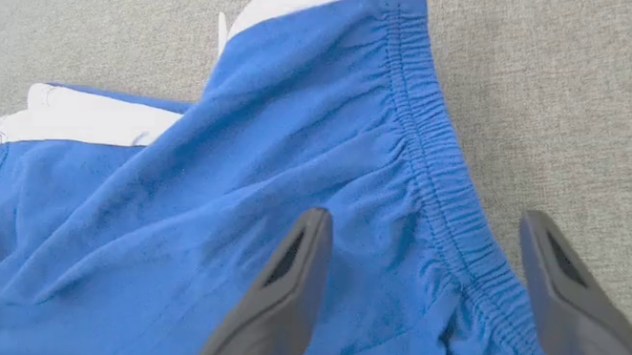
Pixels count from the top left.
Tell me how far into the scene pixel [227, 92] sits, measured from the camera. 16.9cm
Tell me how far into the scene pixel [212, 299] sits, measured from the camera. 16.5cm
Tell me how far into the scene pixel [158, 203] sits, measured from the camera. 19.0cm
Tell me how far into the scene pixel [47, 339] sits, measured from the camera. 21.9cm
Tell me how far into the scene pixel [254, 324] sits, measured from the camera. 8.1cm
